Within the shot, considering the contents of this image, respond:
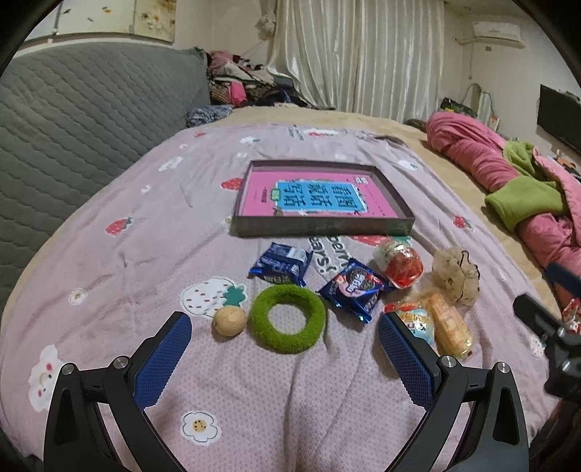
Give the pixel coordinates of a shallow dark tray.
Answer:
(320, 227)

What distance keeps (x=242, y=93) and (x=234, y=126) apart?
37.87 inches

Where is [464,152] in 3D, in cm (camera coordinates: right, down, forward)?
(73.0, -39.5, 64.1)

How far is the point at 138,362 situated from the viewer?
62 mm

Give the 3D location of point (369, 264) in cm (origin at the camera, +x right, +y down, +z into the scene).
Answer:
(11.2, 2.2, 29.1)

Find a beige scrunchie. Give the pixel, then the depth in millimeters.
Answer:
(456, 275), 201 millimeters

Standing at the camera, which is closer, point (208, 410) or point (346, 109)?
point (208, 410)

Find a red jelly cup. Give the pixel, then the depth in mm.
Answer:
(401, 265), 232 mm

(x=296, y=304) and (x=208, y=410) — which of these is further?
(x=296, y=304)

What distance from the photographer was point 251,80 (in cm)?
151.5

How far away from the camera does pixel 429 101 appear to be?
209.6 centimetres

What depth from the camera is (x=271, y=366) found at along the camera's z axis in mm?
188

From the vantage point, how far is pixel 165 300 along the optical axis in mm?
231

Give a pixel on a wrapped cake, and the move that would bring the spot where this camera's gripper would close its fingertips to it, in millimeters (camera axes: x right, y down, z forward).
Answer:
(450, 327), offset (174, 48, 49)

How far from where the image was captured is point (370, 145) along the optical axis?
70.4 centimetres

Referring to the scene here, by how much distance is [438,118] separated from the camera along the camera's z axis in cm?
73.8

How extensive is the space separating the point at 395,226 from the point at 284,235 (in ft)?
0.612

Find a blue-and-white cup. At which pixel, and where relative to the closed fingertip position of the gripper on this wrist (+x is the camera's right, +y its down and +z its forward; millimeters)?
(418, 321), offset (116, 30, 36)

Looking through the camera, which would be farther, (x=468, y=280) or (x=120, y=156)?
(x=120, y=156)

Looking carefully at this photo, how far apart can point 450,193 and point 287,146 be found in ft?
1.620

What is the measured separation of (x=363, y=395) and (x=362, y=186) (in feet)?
1.383

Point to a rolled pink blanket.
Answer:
(483, 160)

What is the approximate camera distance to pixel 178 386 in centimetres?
16.4
